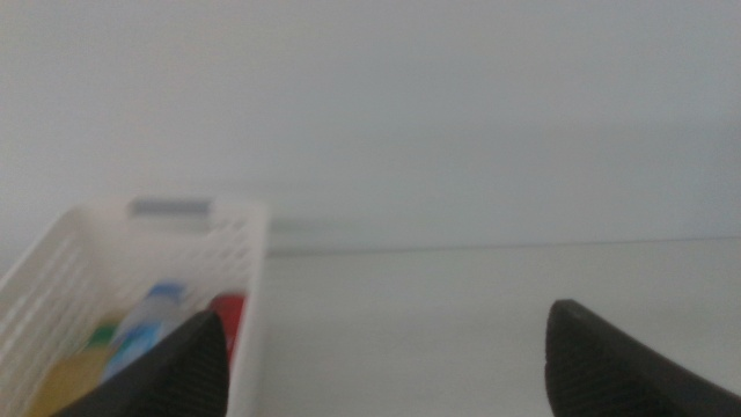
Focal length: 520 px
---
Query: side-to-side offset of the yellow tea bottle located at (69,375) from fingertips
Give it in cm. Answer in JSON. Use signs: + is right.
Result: {"right_cm": -26.1}
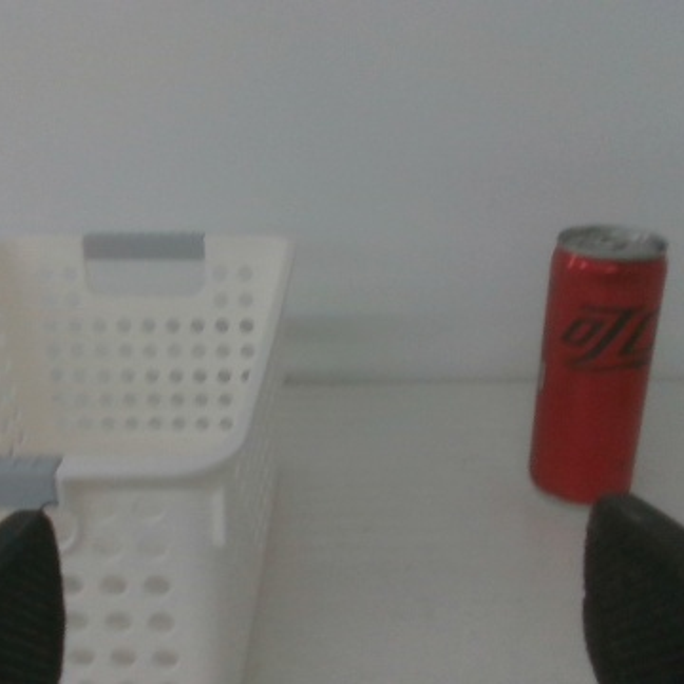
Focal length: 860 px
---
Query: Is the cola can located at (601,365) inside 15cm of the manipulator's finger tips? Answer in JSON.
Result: {"estimate": false}
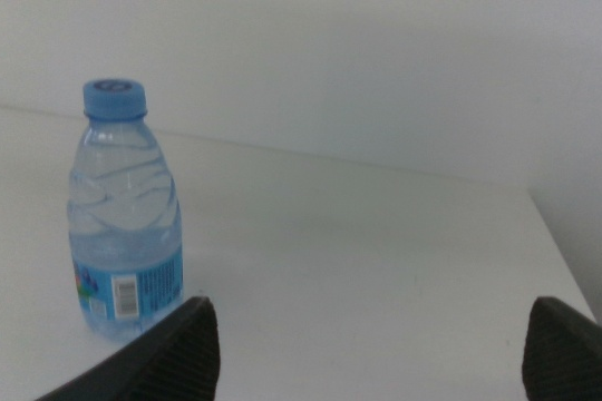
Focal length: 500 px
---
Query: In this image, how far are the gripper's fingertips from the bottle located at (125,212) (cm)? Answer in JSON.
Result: {"estimate_cm": 22.0}
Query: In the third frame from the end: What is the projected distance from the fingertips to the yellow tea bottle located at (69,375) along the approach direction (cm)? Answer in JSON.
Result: {"estimate_cm": 26.7}
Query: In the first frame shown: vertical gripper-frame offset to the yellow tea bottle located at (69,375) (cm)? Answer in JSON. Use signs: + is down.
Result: {"down_cm": 22.7}
